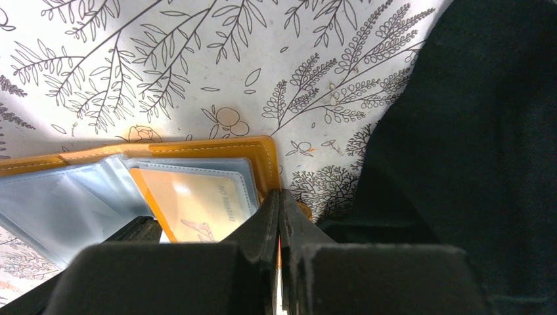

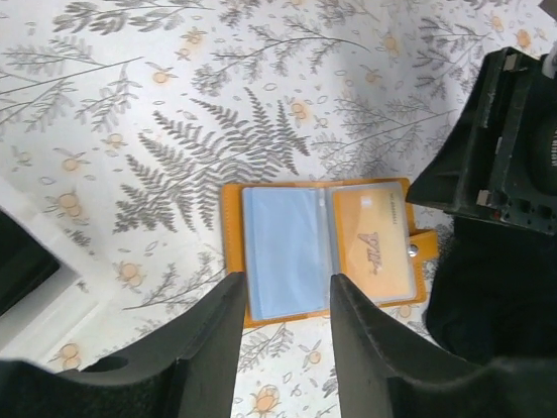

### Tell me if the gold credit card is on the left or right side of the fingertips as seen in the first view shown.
left

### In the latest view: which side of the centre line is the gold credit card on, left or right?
right

